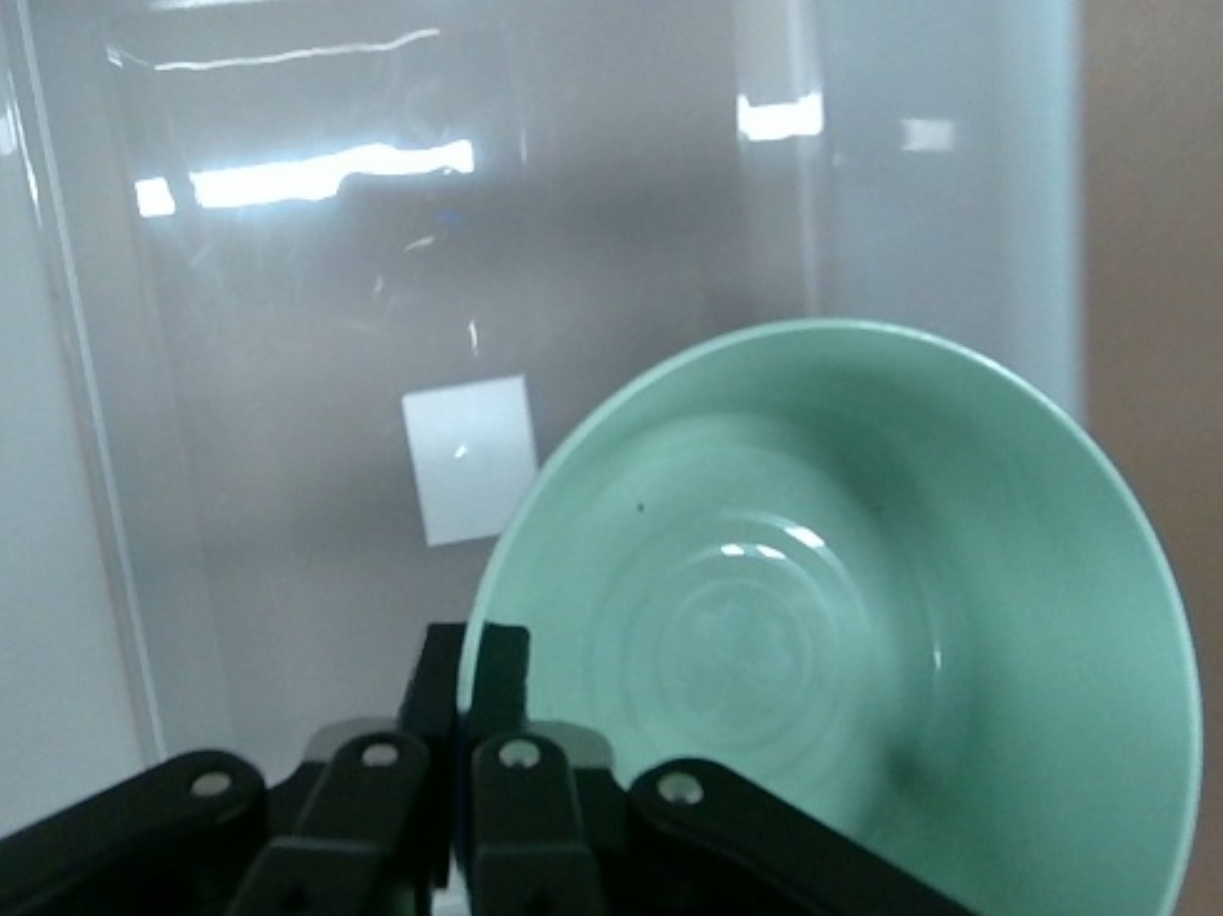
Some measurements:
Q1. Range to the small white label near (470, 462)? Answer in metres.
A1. The small white label near (470, 462) sits about 0.285m away.

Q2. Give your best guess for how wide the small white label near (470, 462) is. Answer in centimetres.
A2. I'd estimate 3.6cm.

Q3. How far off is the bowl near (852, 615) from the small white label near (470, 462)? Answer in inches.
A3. roughly 5.0in

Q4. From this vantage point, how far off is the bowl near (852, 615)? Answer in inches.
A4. It's 7.5in away.

